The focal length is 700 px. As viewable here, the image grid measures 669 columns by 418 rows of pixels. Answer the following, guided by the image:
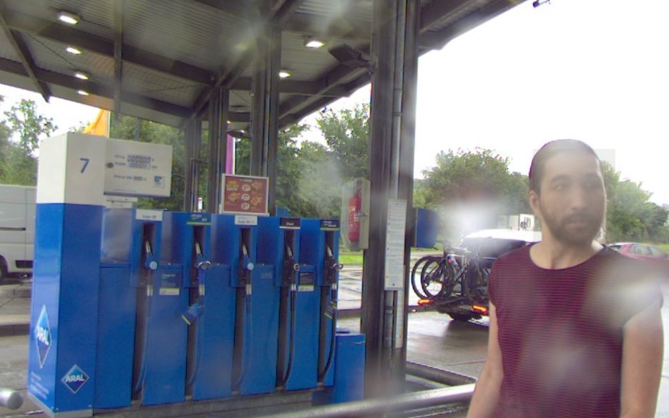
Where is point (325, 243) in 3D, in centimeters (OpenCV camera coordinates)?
(-8, 27, 570)

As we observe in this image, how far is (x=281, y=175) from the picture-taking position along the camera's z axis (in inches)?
2304

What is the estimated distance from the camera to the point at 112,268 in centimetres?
463

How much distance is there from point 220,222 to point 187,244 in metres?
0.42

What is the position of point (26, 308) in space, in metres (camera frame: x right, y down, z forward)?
(-2.18, 0.68, 4.79)

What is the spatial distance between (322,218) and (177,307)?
55.8 inches

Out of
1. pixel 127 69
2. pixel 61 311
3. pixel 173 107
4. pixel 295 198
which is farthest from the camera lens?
pixel 295 198

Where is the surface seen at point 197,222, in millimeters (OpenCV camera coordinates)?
(-991, 91, 5006)

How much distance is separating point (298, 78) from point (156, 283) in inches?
590

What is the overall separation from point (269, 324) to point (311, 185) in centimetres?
5420

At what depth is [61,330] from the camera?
4.40 m

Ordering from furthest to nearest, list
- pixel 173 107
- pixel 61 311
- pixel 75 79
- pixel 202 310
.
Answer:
pixel 173 107 → pixel 75 79 → pixel 202 310 → pixel 61 311

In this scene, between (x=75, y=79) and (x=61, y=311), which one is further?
(x=75, y=79)

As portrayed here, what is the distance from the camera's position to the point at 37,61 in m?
19.8

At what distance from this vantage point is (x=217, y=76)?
17.1 metres

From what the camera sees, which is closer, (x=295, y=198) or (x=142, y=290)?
(x=142, y=290)

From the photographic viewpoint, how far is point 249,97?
12.0 m

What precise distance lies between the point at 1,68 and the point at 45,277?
66.3ft

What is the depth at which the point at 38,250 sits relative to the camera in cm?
473

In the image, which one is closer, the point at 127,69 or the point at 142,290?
the point at 142,290

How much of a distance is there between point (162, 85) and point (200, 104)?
139 centimetres

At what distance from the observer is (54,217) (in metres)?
4.40

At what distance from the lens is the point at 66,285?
4.44m
